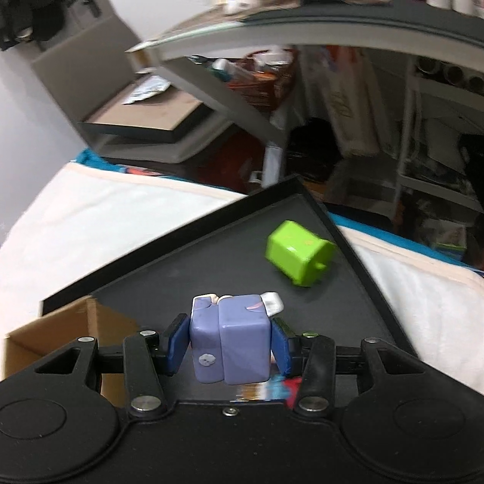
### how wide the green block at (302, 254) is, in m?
0.065 m

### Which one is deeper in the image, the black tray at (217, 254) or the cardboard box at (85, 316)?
the black tray

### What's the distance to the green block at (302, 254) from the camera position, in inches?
10.2 in

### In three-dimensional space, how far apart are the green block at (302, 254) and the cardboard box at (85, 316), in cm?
21.6 cm

